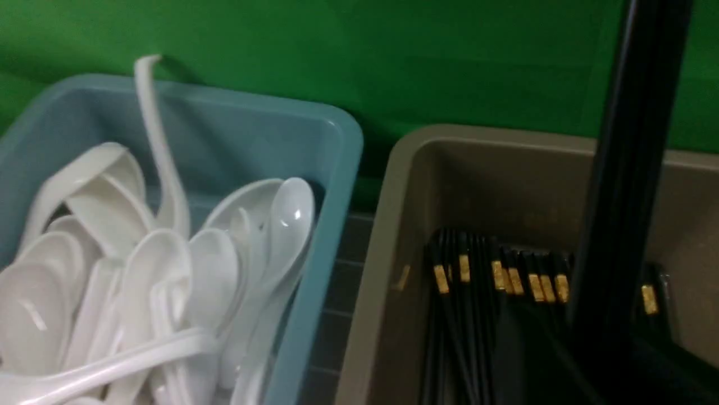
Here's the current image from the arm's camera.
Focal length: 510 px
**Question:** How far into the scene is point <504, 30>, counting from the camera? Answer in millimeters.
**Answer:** It's 272 mm away.

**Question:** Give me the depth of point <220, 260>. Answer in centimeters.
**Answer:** Roughly 29.3 cm from the viewpoint.

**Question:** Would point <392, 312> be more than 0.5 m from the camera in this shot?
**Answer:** no

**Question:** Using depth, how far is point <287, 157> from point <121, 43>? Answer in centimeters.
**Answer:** The distance is about 12.9 cm.

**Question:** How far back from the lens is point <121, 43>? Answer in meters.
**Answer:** Depth: 0.334 m.

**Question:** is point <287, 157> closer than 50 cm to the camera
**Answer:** yes

